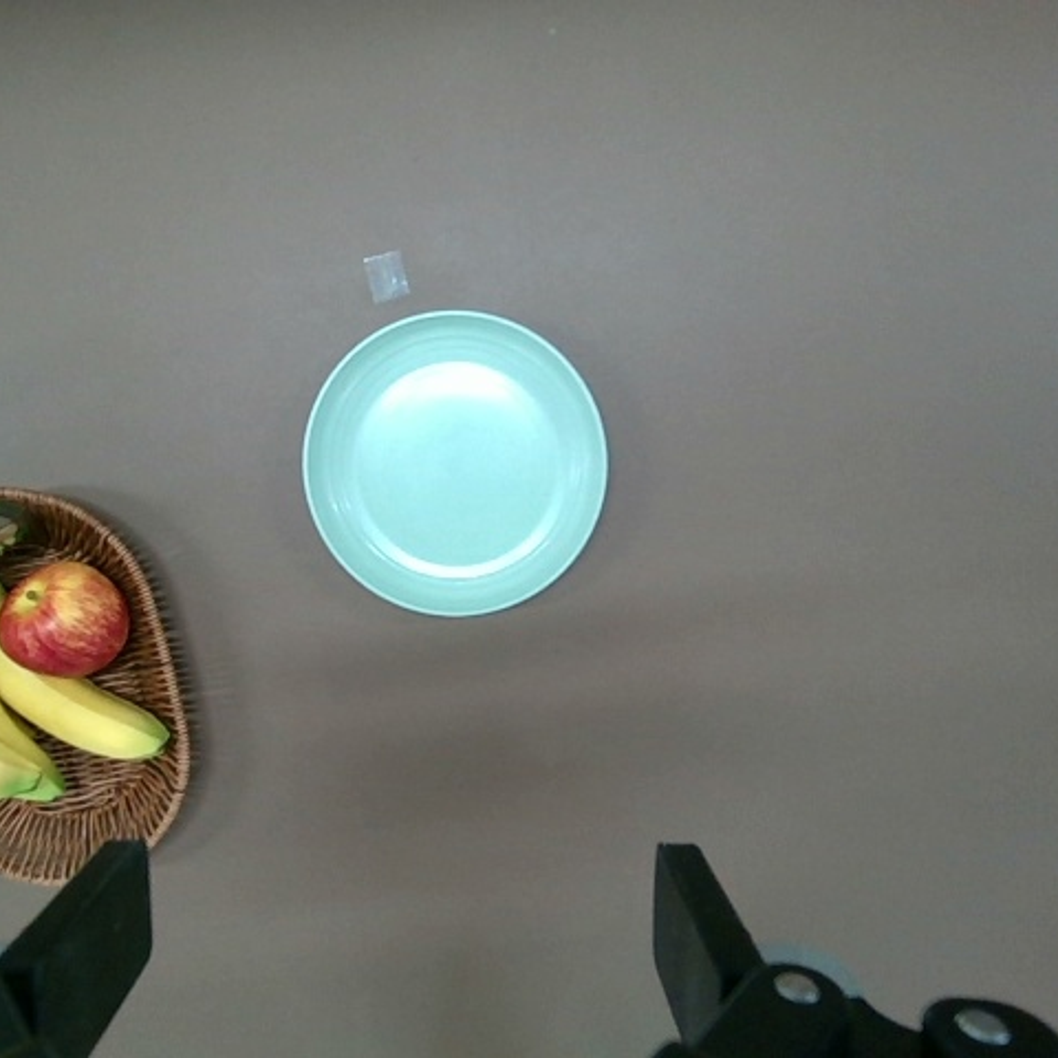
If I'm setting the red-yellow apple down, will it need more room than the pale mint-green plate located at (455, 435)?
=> no
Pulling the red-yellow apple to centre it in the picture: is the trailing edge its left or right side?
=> left
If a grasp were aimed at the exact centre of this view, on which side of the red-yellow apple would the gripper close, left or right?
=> right
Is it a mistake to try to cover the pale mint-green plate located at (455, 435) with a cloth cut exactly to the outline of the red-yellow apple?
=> yes
